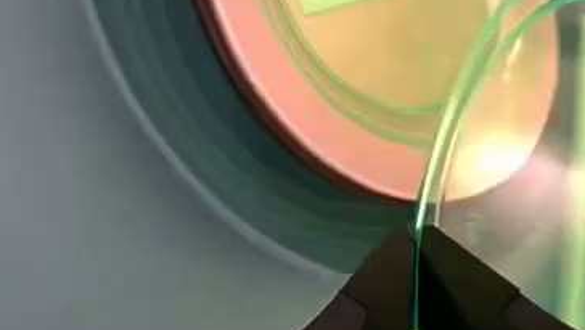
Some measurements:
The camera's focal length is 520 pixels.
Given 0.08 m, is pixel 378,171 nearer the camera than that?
nope
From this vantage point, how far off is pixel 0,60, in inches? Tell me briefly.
Measured from the camera, pixel 0,60 is 6.9 in away.
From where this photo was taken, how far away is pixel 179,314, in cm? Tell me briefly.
The distance between the lens and pixel 179,314 is 19.2 cm.
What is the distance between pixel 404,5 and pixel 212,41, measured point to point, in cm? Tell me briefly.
The segment joining pixel 404,5 and pixel 212,41 has a length of 10.0 cm.
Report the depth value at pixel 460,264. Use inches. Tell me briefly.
Pixel 460,264 appears at a camera distance of 3.3 in.
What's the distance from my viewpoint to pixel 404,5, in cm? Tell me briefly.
The distance between the lens and pixel 404,5 is 22.9 cm.
